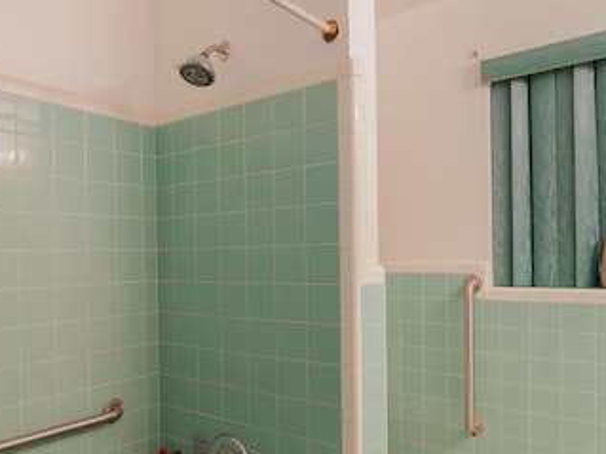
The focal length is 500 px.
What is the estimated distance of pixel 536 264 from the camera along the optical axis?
6.78 ft

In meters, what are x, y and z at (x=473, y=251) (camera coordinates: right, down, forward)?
(0.72, 0.11, 2.15)

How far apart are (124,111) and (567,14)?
66.1 inches

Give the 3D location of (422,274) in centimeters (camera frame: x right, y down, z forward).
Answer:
(53, 22, 223)

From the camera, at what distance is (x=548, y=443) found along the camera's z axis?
6.24 ft

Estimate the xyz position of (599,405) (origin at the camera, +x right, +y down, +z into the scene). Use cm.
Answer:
(107, 66, 182)

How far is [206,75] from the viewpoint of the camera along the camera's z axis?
1.30m

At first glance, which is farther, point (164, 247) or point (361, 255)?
point (164, 247)

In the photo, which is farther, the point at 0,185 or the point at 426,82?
the point at 426,82

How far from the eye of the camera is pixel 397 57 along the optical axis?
93.6 inches

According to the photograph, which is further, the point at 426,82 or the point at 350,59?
the point at 426,82

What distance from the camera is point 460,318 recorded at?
211 cm

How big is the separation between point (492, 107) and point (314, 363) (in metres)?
1.47

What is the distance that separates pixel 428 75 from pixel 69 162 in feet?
5.19

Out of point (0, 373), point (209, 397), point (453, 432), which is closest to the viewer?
point (0, 373)

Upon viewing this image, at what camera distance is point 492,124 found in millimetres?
2175

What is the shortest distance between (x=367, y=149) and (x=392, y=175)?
1091mm

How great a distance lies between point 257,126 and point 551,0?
4.54ft

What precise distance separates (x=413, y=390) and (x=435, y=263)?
577 mm

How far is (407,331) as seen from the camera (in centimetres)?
223

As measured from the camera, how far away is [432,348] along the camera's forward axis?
217cm

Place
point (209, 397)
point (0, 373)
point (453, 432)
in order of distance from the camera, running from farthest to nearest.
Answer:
point (453, 432) → point (209, 397) → point (0, 373)

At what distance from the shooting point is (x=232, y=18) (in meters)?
1.49
